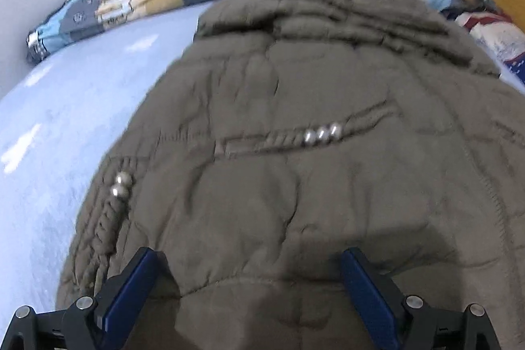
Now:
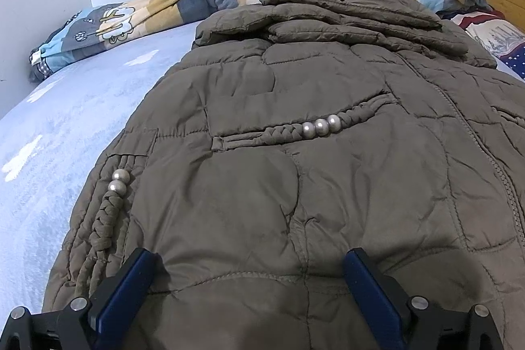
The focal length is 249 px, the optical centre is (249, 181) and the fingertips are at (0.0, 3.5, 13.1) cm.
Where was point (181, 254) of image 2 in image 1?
[182, 257]
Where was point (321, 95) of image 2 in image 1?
[324, 102]
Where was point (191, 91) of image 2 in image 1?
[193, 93]
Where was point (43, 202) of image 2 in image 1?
[46, 199]
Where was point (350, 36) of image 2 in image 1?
[355, 38]
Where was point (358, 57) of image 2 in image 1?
[362, 62]
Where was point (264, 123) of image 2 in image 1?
[266, 129]
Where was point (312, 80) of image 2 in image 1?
[315, 85]
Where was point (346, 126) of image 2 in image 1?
[346, 136]
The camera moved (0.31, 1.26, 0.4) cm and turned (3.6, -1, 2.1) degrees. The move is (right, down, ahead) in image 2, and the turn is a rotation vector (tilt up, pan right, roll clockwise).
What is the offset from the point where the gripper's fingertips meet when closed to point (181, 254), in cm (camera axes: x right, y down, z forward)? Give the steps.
In image 1: (182, 257)
Lens distortion: too large to triangulate
Estimated depth ≈ 10.6 cm
Right of the camera ≈ -3.1 cm
Down from the camera ≈ 3.3 cm
From the fingertips = (right, down, depth) - fingertips = (-3.1, 3.3, 10.6) - (0.0, 3.5, 13.1) = (-3.1, -0.2, -2.5) cm
Would closing now pinch that exact spot? maybe
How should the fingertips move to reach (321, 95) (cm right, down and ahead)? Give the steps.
In image 1: (324, 102)
Lens distortion: small
Corrected for the turn = (324, 102) rotated by (-3.6, 1, -2.1) degrees = (325, 116)
Disparity in y = 116 - 95 = 21 px
Pixels from centre = 116 - 181 = -65 px
Depth = (focal length · move down - pixels from centre · move ahead) / disparity = (249 · 1.26 - (-65) · 0.4) / 21 = (313.74 - (-26)) / 21 = 339.74 / 21 = 16.2 cm
Right of the camera ≈ 5.1 cm
Down from the camera ≈ -6.0 cm
From the fingertips = (right, down, depth) - fingertips = (5.1, -6.0, 16.2) - (0.0, 3.5, 13.1) = (5.1, -9.5, 3.1) cm
Would closing now pinch that exact spot? no
